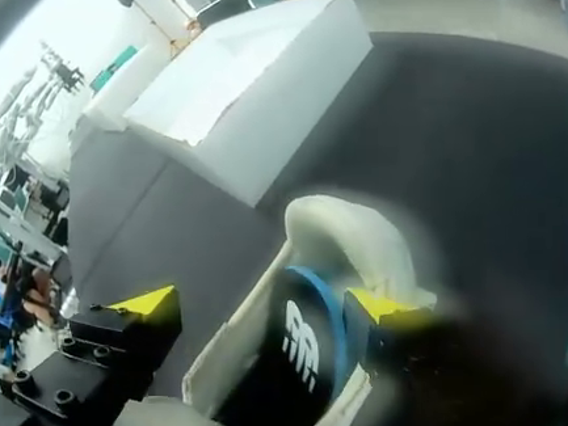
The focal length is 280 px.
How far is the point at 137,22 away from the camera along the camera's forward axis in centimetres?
307.9

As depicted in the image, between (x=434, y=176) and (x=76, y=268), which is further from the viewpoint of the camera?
(x=76, y=268)

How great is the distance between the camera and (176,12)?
3.398m

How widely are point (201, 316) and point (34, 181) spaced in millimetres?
4291

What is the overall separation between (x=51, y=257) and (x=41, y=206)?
2146 millimetres

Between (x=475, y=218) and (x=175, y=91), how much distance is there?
0.574 m

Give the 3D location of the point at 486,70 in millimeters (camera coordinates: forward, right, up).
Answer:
(220, 234, 153)

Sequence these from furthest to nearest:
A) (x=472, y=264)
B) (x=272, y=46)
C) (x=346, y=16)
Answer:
(x=272, y=46)
(x=346, y=16)
(x=472, y=264)

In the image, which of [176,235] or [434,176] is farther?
[176,235]

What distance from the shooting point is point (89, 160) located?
35.31 inches

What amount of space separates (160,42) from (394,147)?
4.671 metres

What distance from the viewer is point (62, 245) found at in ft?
5.692

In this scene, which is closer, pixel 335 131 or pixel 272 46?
pixel 335 131

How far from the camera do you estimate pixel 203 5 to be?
3615 millimetres

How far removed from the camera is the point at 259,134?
265mm

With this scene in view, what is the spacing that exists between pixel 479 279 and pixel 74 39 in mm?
4716

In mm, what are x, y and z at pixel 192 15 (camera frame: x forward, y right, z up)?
(3567, -1499, 3284)

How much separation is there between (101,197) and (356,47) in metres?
0.648

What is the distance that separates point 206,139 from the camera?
0.748ft

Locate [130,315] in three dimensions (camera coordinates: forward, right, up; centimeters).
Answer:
(7.8, -5.0, -3.6)

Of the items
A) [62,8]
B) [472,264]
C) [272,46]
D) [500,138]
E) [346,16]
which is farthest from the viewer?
[62,8]

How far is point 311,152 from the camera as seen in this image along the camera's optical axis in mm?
295

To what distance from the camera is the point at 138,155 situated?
574mm
